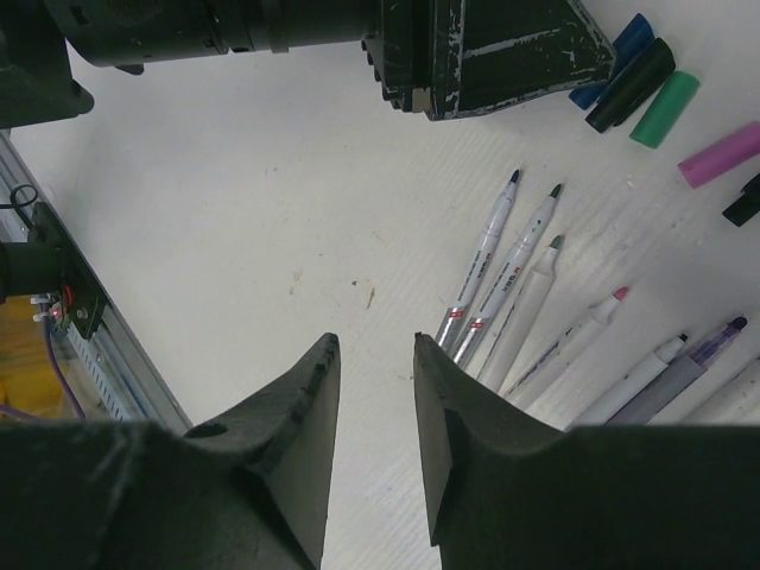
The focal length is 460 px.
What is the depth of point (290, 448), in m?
0.066
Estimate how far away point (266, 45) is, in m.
0.169
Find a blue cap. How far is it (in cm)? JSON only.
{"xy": [637, 36], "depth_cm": 19.7}
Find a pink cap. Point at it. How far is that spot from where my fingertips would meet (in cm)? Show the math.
Where the fingertips would meet: pixel (377, 343), depth ≈ 14.9 cm
Pink cap: pixel (734, 149), depth ≈ 18.3 cm
Forward = object depth − fingertip depth = 18.3 − 14.9 = 3.4 cm
Right of the fingertips ≈ 14.3 cm
Down from the fingertips ≈ -7.3 cm
Distance = √(forward² + right² + down²) = √(3.4² + 14.3² + (-7.3)²) = 16.4 cm
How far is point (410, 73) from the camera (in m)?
0.161
